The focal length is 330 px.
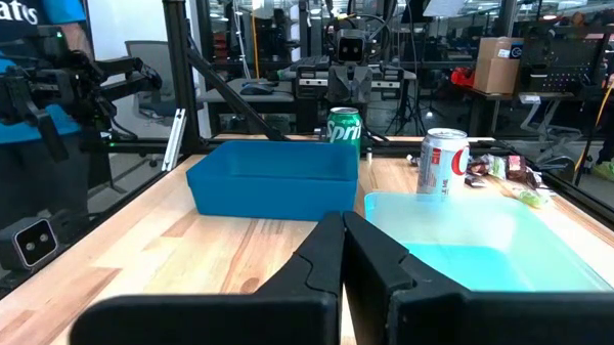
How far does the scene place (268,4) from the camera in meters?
3.06

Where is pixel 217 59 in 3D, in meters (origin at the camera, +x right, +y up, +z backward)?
(-0.999, 1.261, -3.703)

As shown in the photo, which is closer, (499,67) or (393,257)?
(393,257)

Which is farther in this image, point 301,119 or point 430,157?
point 301,119

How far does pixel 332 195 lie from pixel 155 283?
24.0 cm

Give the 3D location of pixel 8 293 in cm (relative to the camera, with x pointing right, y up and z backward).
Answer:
(-31.1, -12.6, -35.1)

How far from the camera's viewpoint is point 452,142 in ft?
1.47

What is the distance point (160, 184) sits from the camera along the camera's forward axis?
61.6 centimetres

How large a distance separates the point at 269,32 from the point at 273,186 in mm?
2910

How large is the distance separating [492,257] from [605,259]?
0.13m

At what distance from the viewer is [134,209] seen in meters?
0.53

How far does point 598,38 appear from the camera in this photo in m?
1.96

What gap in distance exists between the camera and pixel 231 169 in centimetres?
64.2

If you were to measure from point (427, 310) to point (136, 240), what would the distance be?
472mm

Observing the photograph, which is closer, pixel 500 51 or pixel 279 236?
pixel 279 236

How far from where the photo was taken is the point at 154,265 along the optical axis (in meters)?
0.39

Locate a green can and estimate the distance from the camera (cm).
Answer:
[344,127], 62.1 cm

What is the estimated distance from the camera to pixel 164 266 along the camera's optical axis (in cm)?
38.9
